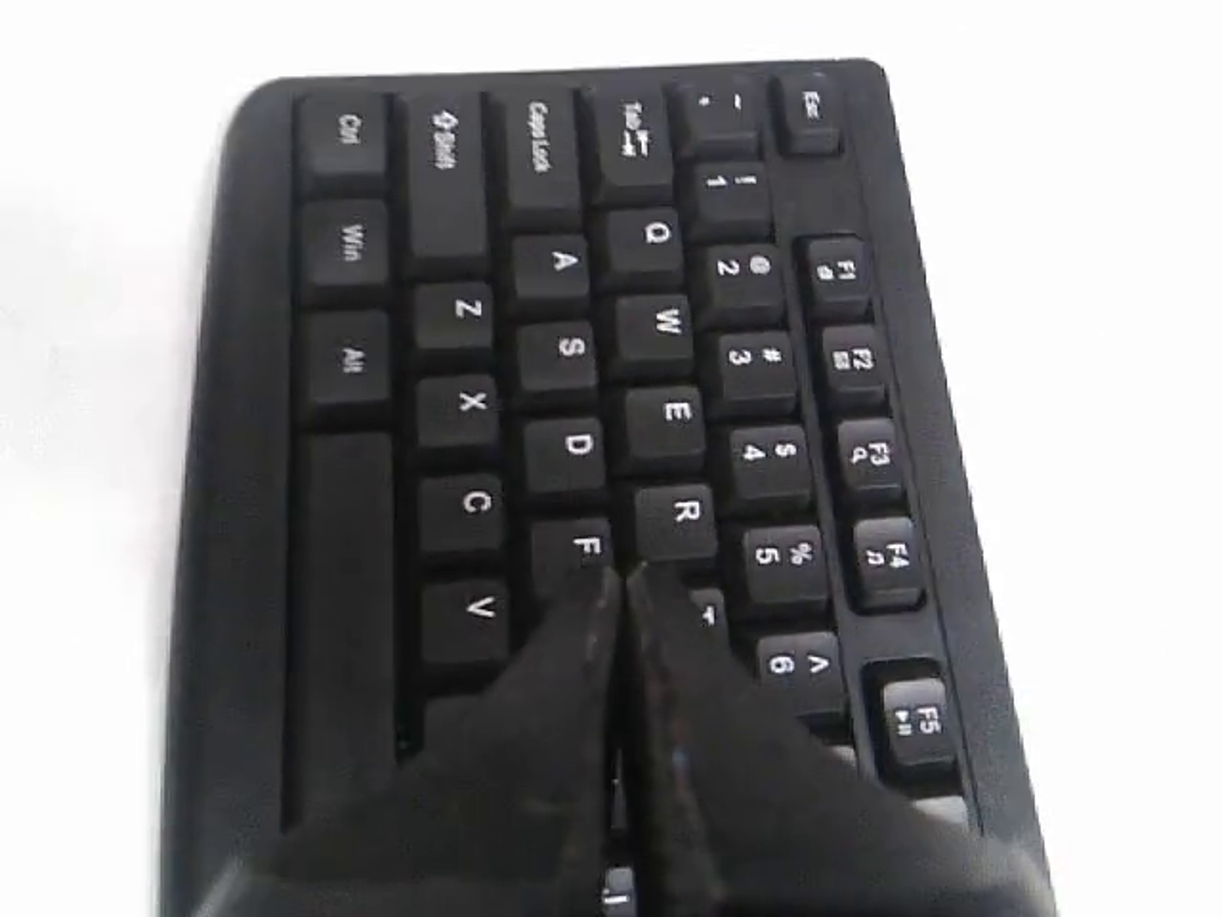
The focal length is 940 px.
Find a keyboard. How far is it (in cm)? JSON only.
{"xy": [541, 325], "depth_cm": 17.6}
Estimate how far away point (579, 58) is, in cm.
21.5
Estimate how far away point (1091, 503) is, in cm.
19.7
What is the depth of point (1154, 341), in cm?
20.8
